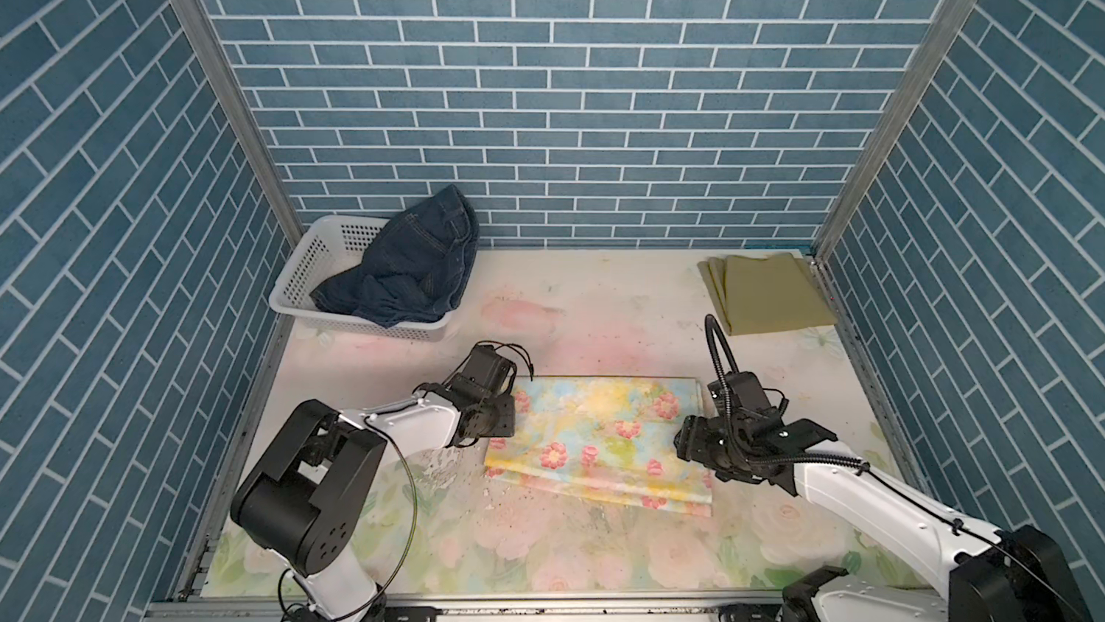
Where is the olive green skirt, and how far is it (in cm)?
(780, 292), 114.1 cm
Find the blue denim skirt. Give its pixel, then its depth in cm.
(421, 261), 116.2 cm
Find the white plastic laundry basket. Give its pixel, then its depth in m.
(333, 240), 1.170 m
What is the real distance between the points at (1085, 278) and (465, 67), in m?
0.930
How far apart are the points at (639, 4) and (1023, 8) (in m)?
0.529
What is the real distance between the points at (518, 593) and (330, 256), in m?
0.773
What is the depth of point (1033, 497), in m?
0.735
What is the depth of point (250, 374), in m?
1.069
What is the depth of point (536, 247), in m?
1.285
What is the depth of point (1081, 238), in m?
0.670
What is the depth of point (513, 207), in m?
1.197
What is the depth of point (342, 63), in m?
0.941
